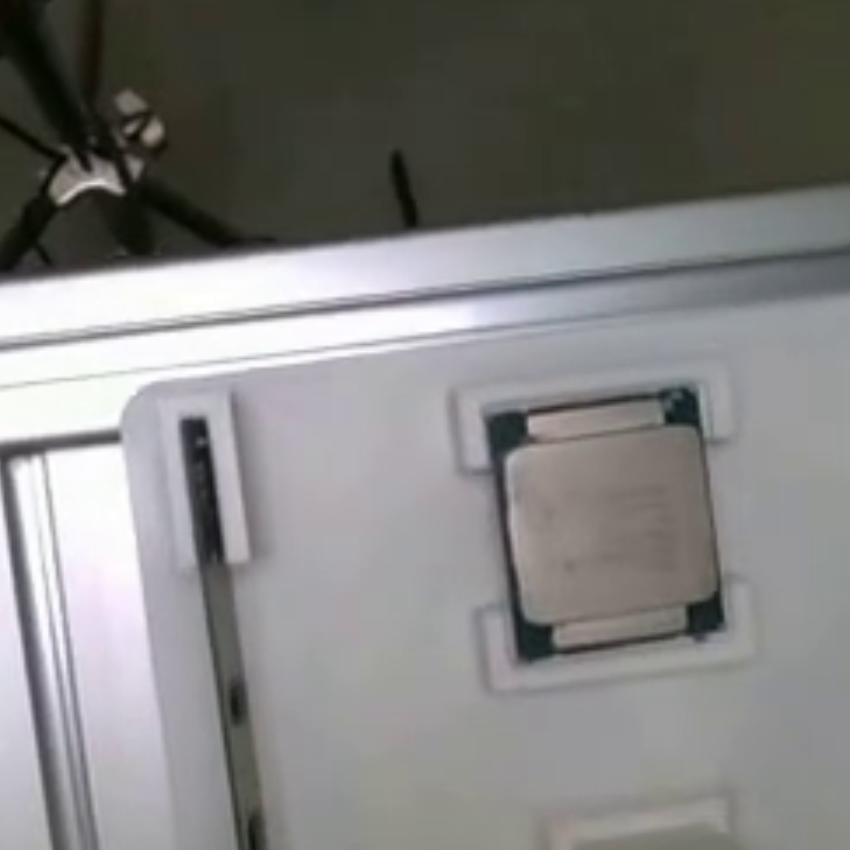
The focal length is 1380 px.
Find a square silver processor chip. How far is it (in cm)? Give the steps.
Position in the image: (603, 484)
Edges: (591, 403), (622, 643)
Apparent size = √((622 − 591)² + (643 − 403)²) = 242 px
True size ≈ 5.0 cm
Depth = focal length × true size / apparent size = 1380 × 5.0 / 242 = 28.5 cm
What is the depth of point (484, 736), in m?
0.301
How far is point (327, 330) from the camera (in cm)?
30.5
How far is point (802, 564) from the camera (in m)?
0.302
